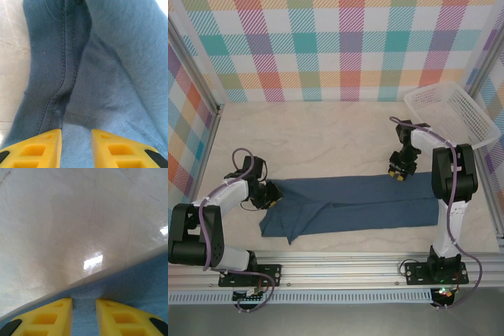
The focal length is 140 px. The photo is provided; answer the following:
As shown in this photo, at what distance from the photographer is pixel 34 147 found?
0.227 ft

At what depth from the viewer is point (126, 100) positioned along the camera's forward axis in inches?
4.38

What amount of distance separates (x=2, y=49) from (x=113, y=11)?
0.066 m

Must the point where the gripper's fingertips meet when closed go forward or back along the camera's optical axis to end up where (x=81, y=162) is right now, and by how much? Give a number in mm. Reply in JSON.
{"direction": "forward", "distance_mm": 24}

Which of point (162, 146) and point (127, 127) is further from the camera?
point (162, 146)

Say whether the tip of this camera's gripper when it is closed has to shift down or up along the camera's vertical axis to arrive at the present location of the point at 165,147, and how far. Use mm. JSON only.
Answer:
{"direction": "down", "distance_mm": 31}

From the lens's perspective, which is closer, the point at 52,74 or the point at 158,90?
the point at 52,74

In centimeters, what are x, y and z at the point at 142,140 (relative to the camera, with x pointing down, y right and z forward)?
(5.4, 5.6, 13.4)

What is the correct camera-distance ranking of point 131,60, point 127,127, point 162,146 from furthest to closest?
1. point 162,146
2. point 127,127
3. point 131,60

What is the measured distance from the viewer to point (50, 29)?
0.077 metres

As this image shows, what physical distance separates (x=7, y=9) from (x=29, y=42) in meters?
0.019

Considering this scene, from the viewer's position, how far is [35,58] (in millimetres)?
79

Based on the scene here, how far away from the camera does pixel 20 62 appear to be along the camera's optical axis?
7.7 centimetres

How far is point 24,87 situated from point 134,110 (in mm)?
88

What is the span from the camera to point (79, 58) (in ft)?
0.297

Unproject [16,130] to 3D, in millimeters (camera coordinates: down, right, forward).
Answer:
(31, -45, 89)

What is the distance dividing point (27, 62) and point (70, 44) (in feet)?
0.093

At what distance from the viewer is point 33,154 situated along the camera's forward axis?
71 mm

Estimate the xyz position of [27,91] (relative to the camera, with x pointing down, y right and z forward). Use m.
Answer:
(0.005, -0.035, 0.084)

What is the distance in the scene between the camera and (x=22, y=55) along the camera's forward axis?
0.248 feet

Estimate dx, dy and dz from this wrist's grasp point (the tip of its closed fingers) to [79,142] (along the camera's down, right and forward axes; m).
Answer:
(0.010, 0.002, 0.014)

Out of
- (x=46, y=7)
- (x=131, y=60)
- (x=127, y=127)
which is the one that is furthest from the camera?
(x=127, y=127)

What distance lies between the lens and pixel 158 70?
103 millimetres

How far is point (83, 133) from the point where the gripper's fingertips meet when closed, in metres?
0.014

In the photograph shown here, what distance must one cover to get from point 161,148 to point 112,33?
134mm

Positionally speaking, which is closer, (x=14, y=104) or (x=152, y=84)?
(x=14, y=104)

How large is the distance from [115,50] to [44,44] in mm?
47
